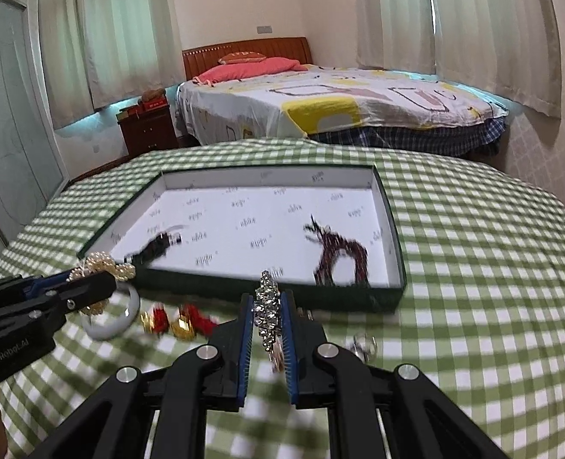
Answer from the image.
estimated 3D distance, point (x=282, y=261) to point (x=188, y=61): 2540 millimeters
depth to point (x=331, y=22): 1956 millimeters
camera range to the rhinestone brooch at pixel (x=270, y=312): 113 millimeters
